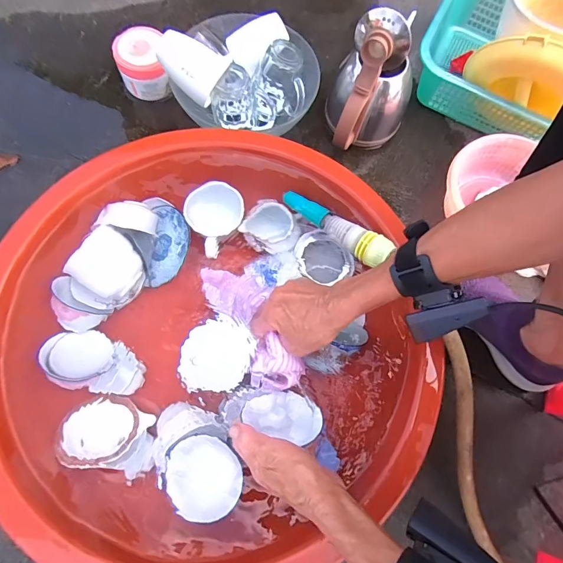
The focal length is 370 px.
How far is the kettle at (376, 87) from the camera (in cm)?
57.7
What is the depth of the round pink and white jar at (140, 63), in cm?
64.7
